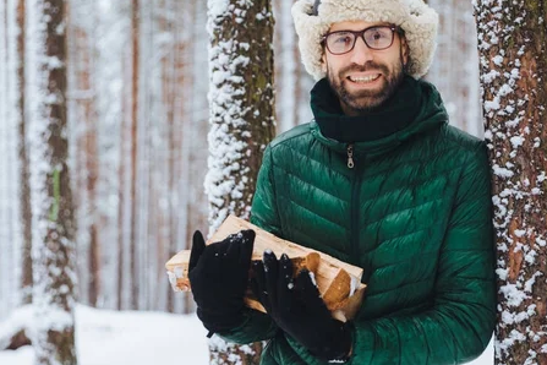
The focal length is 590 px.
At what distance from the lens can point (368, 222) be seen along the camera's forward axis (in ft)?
7.05

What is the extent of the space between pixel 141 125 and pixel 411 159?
15989mm

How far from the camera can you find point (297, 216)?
234 cm

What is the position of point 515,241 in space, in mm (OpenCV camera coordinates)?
(925, 227, 2232)

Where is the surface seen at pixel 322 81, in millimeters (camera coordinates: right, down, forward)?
(196, -404, 2356)

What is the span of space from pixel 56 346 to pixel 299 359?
19.4 feet

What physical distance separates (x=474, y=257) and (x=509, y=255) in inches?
9.2

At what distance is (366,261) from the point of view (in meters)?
2.16

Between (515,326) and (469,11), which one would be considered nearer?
(515,326)

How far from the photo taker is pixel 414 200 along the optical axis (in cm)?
211

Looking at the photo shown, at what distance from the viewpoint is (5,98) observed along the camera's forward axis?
12252 millimetres

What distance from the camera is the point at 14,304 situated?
11565 millimetres

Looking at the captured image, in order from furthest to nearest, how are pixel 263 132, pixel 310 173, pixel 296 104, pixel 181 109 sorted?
1. pixel 181 109
2. pixel 296 104
3. pixel 263 132
4. pixel 310 173

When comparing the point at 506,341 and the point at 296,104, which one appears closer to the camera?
the point at 506,341

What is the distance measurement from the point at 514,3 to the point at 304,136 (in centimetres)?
99

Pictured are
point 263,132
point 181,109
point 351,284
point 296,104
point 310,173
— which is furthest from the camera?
point 181,109

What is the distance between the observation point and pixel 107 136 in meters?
22.9

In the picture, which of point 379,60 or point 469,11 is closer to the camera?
point 379,60

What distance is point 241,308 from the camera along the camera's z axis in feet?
7.30

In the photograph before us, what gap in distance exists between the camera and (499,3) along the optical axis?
2321 millimetres

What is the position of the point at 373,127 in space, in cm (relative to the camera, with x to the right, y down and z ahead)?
(36, -20, 214)

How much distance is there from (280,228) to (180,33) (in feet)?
60.1

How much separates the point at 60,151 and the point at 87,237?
50.2ft
